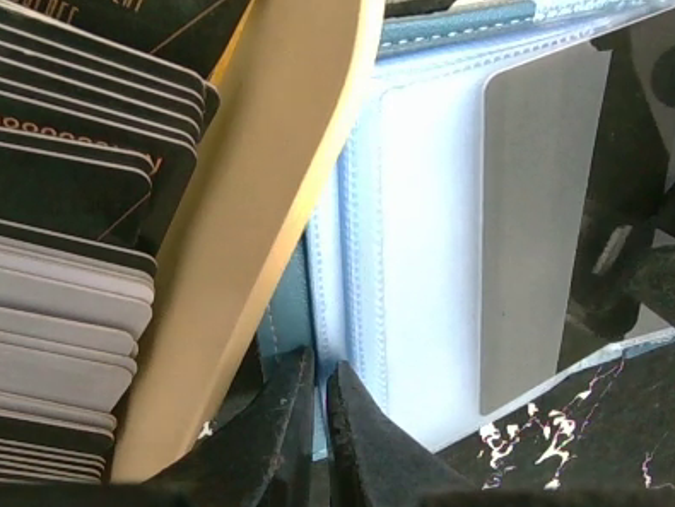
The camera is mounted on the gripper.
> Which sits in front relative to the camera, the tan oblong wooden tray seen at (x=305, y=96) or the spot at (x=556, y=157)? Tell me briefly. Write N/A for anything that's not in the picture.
The tan oblong wooden tray seen at (x=305, y=96) is the nearer one.
